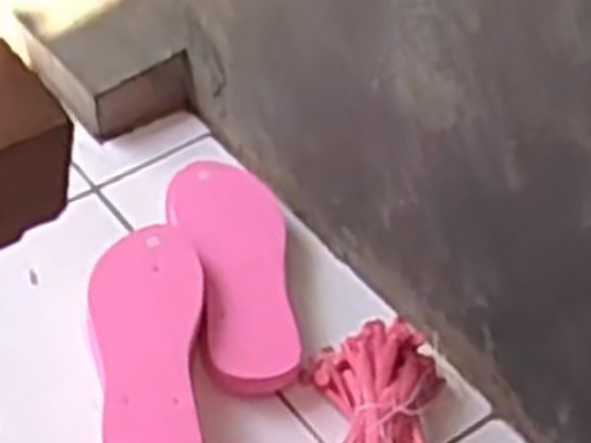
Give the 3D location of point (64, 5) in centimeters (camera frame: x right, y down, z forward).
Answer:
(-23.6, -22.3, 114.2)

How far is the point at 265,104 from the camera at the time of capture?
1.045 m

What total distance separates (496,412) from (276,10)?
374 millimetres

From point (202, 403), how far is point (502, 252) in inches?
10.01

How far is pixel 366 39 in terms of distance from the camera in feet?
2.968

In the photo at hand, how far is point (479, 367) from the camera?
94.1 cm

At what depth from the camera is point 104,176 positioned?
42.06 inches

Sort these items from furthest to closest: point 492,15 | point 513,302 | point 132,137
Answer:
point 132,137 > point 513,302 > point 492,15

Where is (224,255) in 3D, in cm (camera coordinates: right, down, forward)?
(-6.0, 2.9, 95.9)

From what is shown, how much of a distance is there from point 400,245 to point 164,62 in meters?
0.319

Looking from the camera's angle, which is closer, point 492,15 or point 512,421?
point 492,15

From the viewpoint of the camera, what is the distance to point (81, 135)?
3.574 feet

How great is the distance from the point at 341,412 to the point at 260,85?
0.312 m

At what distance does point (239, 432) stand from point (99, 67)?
414 mm

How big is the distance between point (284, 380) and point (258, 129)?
0.265 meters

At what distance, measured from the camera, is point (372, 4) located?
34.75 inches

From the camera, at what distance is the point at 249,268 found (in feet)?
3.144

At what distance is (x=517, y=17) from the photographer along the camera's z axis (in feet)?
2.568

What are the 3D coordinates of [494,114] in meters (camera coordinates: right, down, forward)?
(0.133, -0.073, 0.831)

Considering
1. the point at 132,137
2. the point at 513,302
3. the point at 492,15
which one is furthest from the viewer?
the point at 132,137

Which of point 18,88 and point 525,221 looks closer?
point 18,88

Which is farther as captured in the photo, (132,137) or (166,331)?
(132,137)

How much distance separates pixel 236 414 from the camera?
90.3 centimetres
